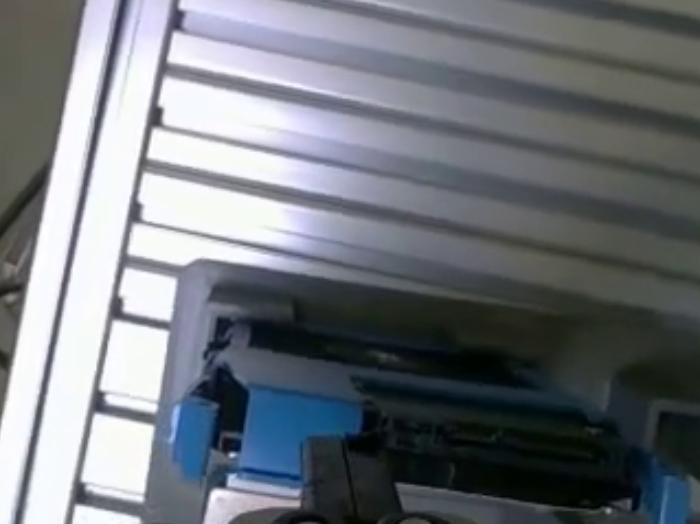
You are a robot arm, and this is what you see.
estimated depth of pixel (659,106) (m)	0.361
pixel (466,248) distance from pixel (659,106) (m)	0.097
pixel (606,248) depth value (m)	0.364
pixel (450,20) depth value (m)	0.352
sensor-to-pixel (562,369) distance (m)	0.364
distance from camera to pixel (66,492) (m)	0.352
